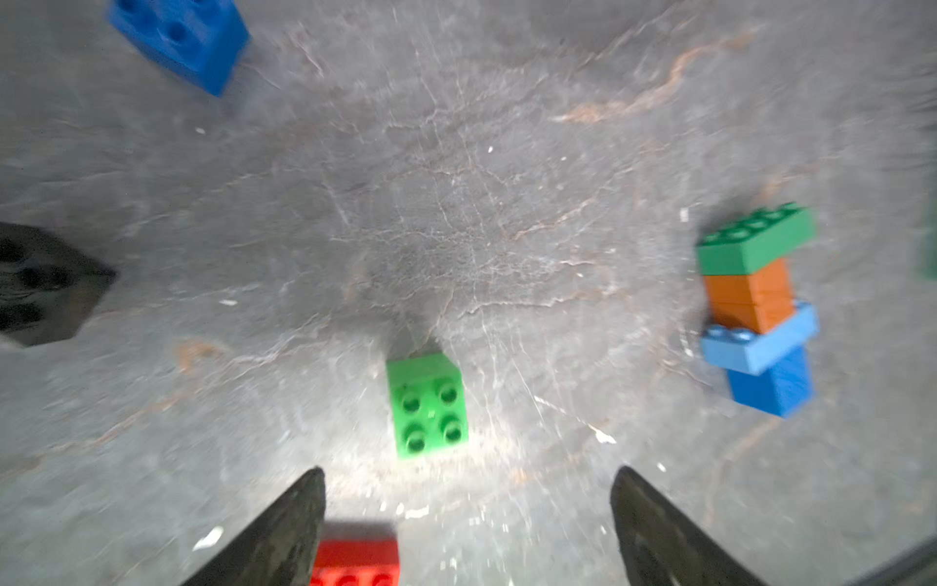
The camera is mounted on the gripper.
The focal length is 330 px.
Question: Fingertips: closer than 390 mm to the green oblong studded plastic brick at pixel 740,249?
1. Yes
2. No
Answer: 1

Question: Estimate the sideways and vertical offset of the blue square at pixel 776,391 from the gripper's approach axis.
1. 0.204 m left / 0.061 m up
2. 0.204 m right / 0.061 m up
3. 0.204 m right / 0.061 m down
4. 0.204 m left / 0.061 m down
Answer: 3

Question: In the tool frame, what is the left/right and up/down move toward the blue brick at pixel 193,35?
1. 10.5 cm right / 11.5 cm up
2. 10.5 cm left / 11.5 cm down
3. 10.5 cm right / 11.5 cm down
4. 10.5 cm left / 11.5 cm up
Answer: 4

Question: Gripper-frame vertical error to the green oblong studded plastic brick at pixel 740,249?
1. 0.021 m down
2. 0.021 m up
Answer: 2

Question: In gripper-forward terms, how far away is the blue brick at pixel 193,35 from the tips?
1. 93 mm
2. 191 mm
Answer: 1

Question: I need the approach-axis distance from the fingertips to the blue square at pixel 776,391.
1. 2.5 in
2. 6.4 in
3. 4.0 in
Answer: 3

